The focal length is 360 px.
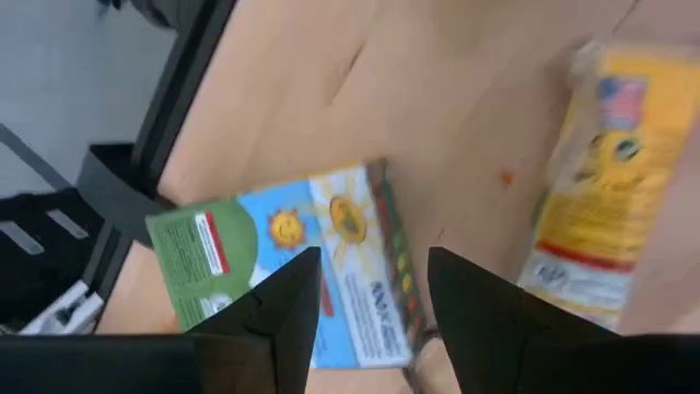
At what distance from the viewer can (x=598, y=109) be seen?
94 mm

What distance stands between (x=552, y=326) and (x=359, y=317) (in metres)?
0.070

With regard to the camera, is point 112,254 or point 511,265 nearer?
point 511,265

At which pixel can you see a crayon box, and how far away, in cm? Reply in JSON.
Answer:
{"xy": [287, 229], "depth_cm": 12.4}

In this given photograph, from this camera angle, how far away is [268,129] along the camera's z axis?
0.151 metres

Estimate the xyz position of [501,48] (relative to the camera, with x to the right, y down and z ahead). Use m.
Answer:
(0.053, -0.051, 0.120)

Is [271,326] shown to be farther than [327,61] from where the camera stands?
No

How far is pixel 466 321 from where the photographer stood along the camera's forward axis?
82 millimetres

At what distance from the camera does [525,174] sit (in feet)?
0.409

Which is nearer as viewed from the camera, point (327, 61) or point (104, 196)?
point (327, 61)

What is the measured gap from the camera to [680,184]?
0.366ft

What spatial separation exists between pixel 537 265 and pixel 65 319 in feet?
0.780

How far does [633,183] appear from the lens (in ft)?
0.309

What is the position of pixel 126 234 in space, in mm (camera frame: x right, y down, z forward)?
(-110, 18, 175)

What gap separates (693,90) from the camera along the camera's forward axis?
0.295ft

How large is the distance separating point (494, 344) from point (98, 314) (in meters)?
0.224

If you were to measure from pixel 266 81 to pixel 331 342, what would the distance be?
10.6 centimetres

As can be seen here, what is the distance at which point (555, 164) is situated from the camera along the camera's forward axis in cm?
10.9
